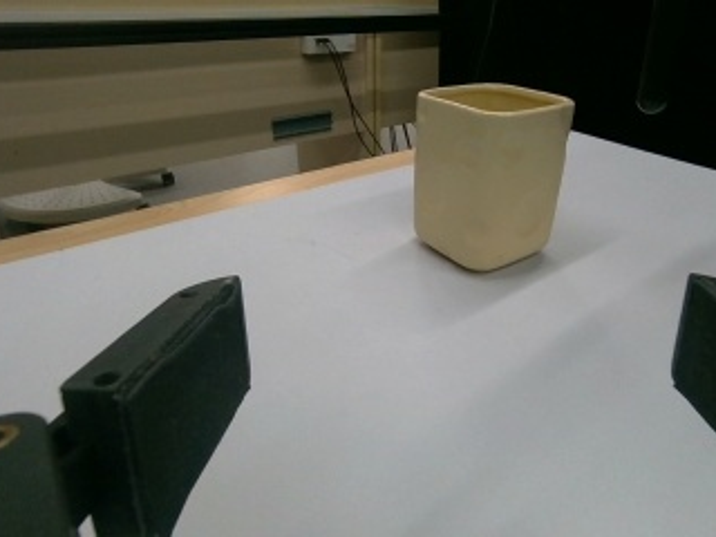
The cup at (x=495, y=128) is roughly 9.4 cm across.
